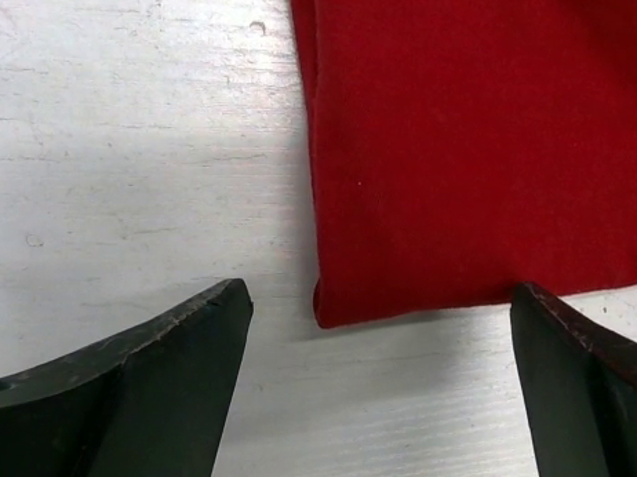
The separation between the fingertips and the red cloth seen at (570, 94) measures 85mm.
